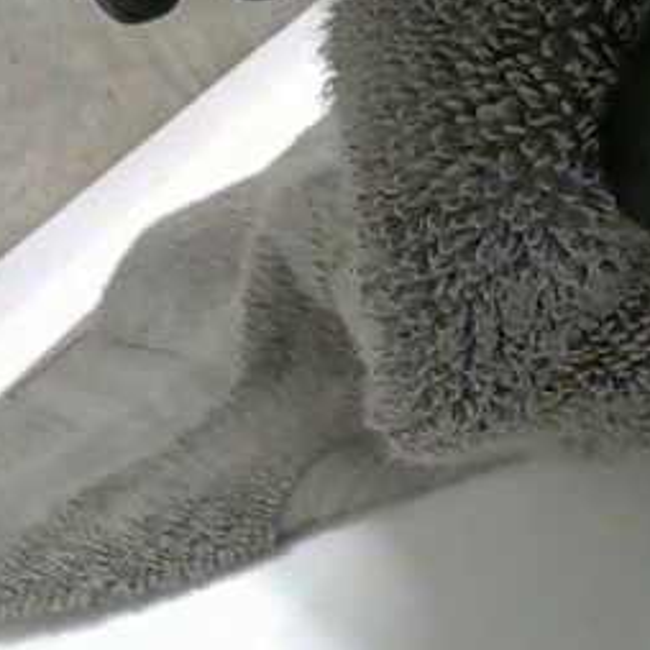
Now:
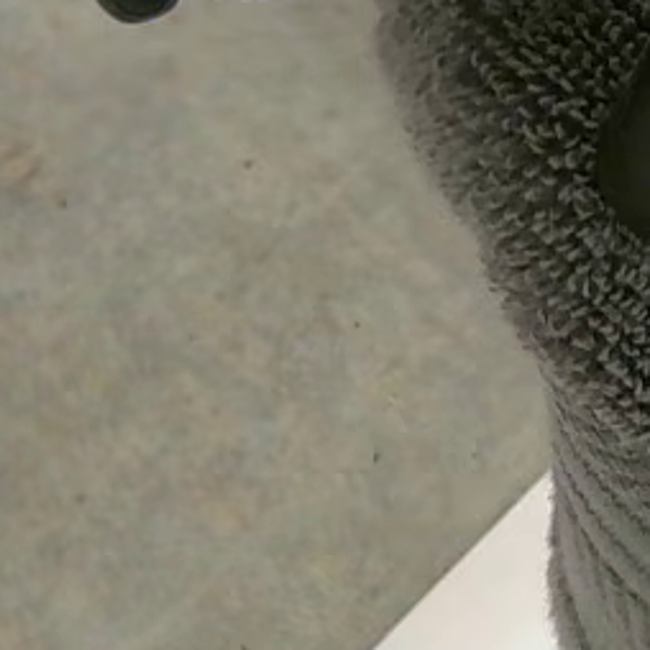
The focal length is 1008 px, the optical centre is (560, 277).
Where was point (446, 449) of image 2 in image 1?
out of view
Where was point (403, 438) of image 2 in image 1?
out of view
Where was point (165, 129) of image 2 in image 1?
out of view
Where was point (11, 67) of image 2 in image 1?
out of view
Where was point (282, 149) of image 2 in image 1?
out of view
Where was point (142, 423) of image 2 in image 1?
out of view
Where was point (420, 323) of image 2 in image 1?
out of view
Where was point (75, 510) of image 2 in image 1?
out of view
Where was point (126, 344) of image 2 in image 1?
out of view
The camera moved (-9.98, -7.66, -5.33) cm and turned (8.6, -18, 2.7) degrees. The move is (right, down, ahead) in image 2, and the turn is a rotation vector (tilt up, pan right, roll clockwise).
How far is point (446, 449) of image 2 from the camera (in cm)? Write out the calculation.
Match in image 1: out of view, so can't triangulate
Depth ~ 74.9 cm
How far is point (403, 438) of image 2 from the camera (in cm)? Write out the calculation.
Match in image 1: out of view, so can't triangulate
Depth ~ 73.9 cm
